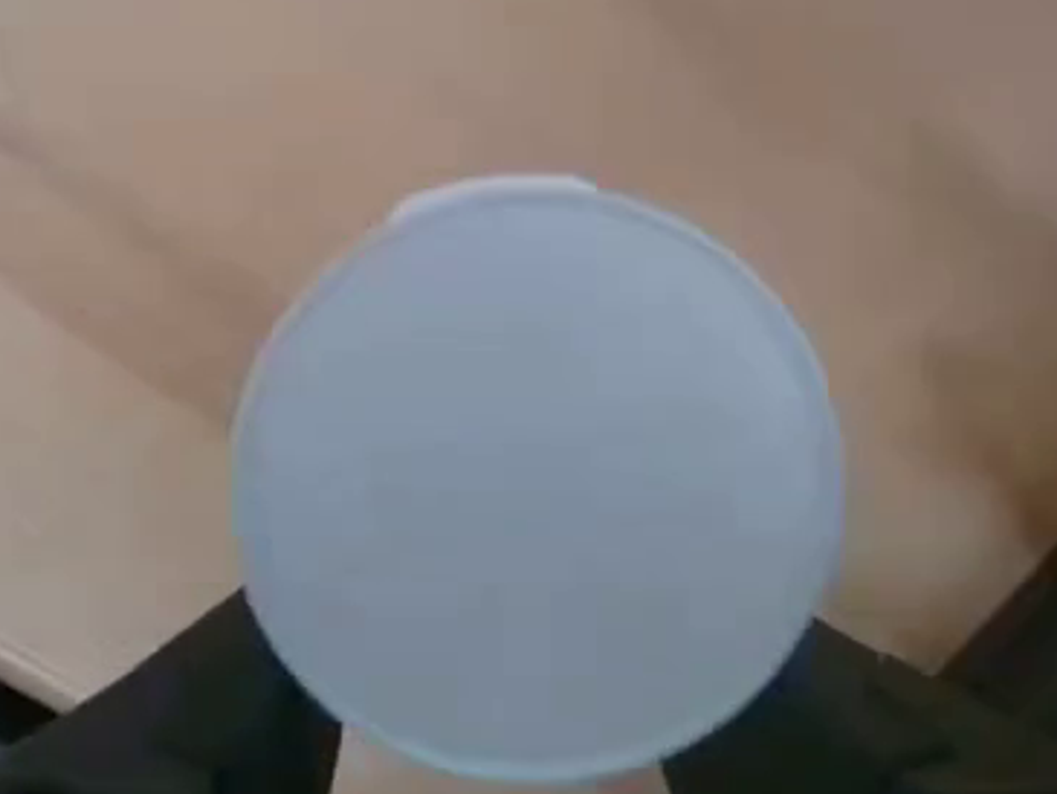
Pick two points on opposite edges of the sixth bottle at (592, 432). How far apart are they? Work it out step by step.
Real span ~ 4.1 cm
Endpoints: (321, 704), (751, 273)
Apparent span = sqrt((751 - 321)**2 + (704 - 273)**2) = 609 px
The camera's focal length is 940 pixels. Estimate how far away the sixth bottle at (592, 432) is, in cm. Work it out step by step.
Depth = focal length * real span / apparent span = 940 * 4.1 / 609 = 6.3 cm
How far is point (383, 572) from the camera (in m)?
0.064
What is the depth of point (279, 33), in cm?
15.7
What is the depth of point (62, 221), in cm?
16.6
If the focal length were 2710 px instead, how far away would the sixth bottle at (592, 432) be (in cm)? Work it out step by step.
Depth = focal length * real span / apparent span = 2710 * 4.1 / 609 = 18.2 cm
